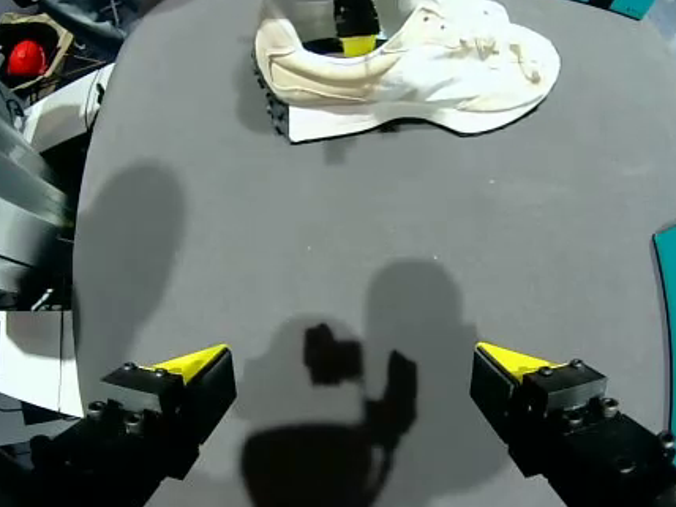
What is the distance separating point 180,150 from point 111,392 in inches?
10.92

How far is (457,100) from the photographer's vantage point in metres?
0.25

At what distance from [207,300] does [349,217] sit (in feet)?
0.44

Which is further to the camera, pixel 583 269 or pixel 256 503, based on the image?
pixel 583 269

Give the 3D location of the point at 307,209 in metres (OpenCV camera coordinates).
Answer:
(-0.025, -0.036, 0.270)

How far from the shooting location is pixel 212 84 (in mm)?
307

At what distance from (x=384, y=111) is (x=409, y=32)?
8.0cm

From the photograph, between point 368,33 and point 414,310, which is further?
point 414,310

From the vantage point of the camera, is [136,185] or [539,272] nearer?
[539,272]

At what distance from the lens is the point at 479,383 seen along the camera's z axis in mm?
101

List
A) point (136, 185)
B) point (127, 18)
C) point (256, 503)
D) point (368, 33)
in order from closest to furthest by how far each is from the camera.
point (368, 33) → point (256, 503) → point (136, 185) → point (127, 18)

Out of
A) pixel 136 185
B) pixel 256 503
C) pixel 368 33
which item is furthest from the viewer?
pixel 136 185

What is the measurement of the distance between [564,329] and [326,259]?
0.701 ft

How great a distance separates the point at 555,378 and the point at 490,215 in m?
0.22

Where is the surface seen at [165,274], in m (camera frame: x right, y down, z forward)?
(-0.151, 0.020, 0.265)

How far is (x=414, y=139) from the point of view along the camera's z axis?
0.915 ft

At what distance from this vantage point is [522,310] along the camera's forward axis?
24.2 centimetres

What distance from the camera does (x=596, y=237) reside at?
249mm

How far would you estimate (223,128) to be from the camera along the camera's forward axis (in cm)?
29.3

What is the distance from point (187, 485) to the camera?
22.2cm

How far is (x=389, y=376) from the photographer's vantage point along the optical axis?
0.783 feet

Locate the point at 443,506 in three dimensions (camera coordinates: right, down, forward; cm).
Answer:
(8.4, 21.2, 20.9)

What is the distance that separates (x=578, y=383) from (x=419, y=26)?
0.22 m
